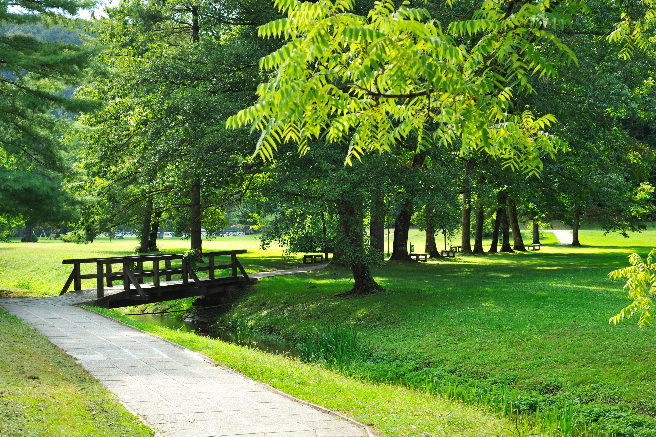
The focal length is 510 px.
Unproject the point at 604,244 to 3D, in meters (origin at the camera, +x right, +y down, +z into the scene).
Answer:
(24.41, 2.28, 45.04)

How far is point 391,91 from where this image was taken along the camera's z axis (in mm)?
3723

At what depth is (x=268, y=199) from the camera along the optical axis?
13.5m

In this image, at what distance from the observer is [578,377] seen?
27.8ft

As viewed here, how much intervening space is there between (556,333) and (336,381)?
5.08m

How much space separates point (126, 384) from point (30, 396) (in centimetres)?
127

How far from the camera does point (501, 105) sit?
3955mm

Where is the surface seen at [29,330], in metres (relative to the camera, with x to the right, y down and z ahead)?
(-5.21, 1.95, 9.06)

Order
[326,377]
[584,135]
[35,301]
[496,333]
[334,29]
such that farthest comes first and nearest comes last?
[584,135] → [35,301] → [496,333] → [326,377] → [334,29]

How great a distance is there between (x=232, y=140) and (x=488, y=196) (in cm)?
1341

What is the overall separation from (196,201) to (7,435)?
55.7 feet

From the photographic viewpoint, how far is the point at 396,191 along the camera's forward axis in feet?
43.2

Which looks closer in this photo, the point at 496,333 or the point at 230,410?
the point at 230,410

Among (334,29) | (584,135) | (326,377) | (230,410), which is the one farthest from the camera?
(584,135)

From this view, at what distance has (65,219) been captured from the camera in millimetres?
14204

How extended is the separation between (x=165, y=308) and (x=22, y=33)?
997 centimetres

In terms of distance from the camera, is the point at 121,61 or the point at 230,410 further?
the point at 121,61

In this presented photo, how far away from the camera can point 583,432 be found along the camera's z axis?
7.13m

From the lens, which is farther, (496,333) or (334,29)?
(496,333)

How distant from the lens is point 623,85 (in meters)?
16.2

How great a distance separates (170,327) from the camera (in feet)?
52.4

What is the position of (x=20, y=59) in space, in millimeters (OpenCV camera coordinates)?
(-7557, -3901, 12855)

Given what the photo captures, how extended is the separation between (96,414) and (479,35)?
1356 cm
